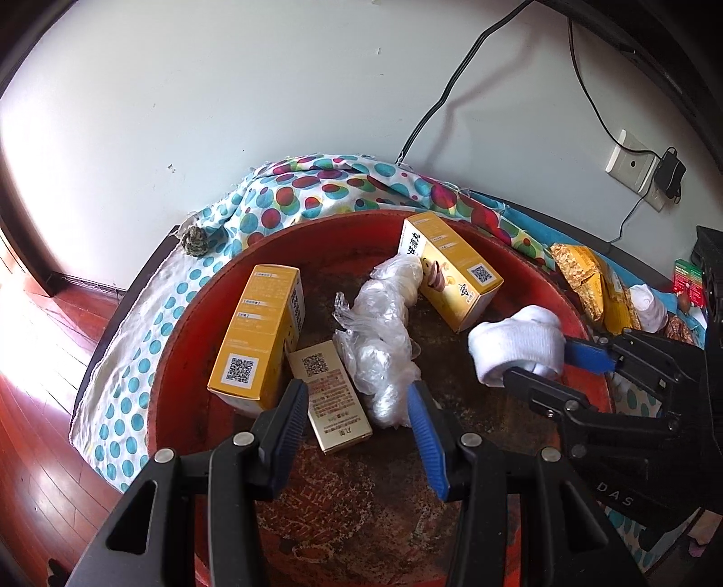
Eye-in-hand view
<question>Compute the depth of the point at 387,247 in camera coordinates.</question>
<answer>24.8 centimeters</answer>
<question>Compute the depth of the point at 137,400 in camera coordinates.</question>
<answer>28.5 centimeters</answer>
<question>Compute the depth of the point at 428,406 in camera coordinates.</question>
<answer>9.6 centimeters</answer>
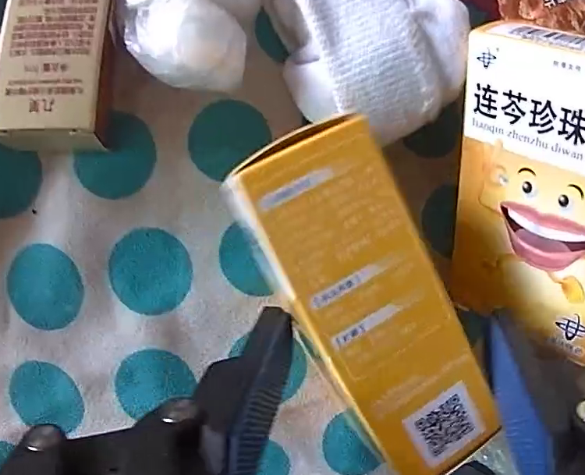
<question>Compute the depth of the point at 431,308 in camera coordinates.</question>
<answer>9.8 centimeters</answer>
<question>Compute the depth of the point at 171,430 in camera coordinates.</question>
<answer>7.7 centimeters</answer>
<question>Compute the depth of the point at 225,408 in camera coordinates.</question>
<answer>8.4 centimeters</answer>
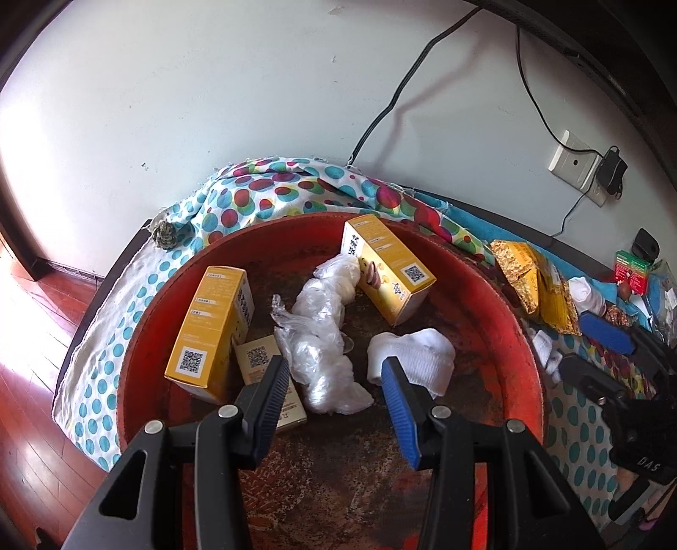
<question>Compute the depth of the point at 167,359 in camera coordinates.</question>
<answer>17.2 centimeters</answer>
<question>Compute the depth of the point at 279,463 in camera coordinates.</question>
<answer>14.5 centimeters</answer>
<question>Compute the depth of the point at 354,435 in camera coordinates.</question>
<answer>16.3 centimeters</answer>
